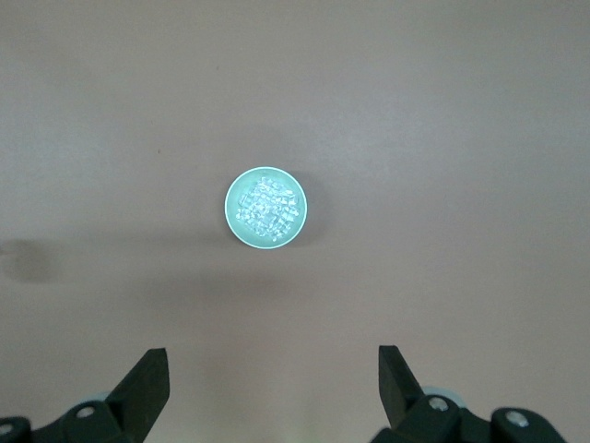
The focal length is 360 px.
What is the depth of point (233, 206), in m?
0.609
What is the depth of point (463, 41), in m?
0.595
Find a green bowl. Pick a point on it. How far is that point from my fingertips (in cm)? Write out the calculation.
Where the fingertips would meet: at (273, 352), depth ≈ 16.4 cm
Green bowl: at (244, 184), depth ≈ 61.0 cm
Forward = object depth − fingertip depth = 61.0 − 16.4 = 44.6 cm
Right of the fingertips ≈ -7.9 cm
Down from the fingertips ≈ -12.6 cm
Distance = √(forward² + right² + down²) = √(44.6² + (-7.9)² + (-12.6)²) = 47.0 cm
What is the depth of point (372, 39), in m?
0.598
